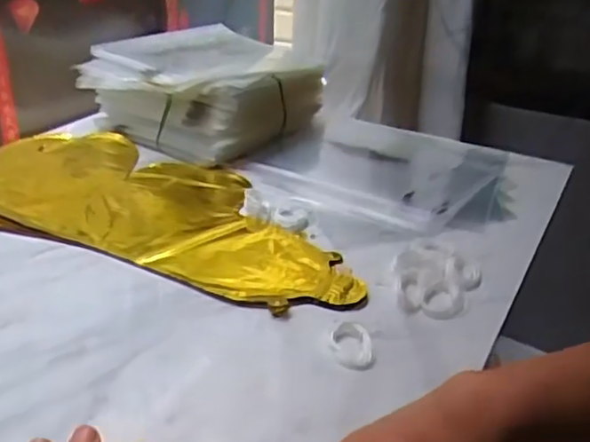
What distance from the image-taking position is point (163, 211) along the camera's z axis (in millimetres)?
618

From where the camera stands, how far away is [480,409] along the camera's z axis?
336mm

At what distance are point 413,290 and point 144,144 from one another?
41.1cm

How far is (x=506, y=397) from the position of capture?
344 mm

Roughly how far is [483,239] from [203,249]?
26.3 centimetres

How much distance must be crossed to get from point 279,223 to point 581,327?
3.065 ft

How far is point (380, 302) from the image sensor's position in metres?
0.494

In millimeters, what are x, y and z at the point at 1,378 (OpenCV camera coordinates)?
(-193, 104, 412)

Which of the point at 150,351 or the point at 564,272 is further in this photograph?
the point at 564,272

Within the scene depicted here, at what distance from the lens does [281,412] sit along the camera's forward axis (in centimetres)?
39.8

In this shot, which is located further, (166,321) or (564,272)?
(564,272)

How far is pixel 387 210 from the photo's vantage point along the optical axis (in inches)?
24.99

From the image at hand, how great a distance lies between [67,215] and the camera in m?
0.666

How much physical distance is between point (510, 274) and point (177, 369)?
298mm

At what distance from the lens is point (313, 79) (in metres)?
0.826

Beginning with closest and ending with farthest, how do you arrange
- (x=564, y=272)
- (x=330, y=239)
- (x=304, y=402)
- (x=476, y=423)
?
(x=476, y=423)
(x=304, y=402)
(x=330, y=239)
(x=564, y=272)

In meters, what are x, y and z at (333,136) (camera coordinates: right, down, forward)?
(0.049, -0.109, 0.802)

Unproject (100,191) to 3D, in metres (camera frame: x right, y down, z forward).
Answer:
(-0.209, -0.032, 0.674)

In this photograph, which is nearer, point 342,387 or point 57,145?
point 342,387

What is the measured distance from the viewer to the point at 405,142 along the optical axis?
0.777 meters

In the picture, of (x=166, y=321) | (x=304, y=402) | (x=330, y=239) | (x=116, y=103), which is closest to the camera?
(x=304, y=402)

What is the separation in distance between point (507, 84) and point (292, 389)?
4.725 feet

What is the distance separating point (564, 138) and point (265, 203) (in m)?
0.698
